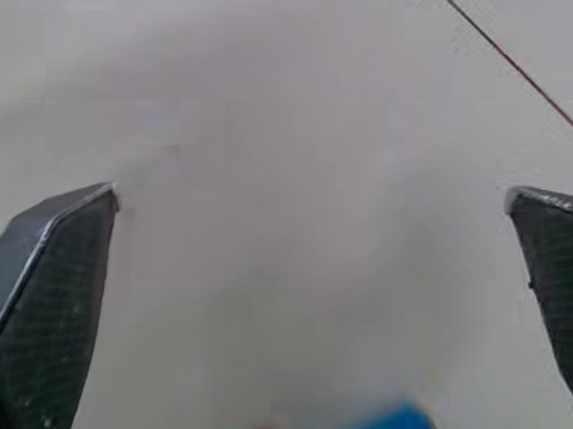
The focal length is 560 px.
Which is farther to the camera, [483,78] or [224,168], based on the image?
[483,78]

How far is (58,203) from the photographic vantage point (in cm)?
8.0

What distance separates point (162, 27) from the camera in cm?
14.7

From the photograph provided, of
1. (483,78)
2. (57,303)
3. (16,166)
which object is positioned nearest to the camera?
(57,303)

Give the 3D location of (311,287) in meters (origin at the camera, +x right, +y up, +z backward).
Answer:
(0.006, -0.017, -0.131)

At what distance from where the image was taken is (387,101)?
0.159 metres

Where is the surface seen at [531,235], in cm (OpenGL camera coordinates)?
(4.1, -0.3, -9.8)

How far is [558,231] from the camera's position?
91 mm

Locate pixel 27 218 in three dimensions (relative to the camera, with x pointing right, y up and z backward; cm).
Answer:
(-3.5, -0.1, -7.2)

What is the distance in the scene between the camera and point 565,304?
0.087 meters

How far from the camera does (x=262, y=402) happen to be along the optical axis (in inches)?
4.73

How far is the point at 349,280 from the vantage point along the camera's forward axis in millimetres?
134

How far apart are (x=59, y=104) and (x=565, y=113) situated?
0.491 feet

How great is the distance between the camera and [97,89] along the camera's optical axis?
0.136m

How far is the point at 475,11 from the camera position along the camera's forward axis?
0.600 feet

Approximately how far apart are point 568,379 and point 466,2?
0.134 metres

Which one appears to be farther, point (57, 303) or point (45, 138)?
point (45, 138)

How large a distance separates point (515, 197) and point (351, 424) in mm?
60

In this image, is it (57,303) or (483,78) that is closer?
(57,303)

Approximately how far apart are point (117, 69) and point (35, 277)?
8.9 centimetres

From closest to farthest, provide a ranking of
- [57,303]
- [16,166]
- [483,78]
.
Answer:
[57,303] < [16,166] < [483,78]
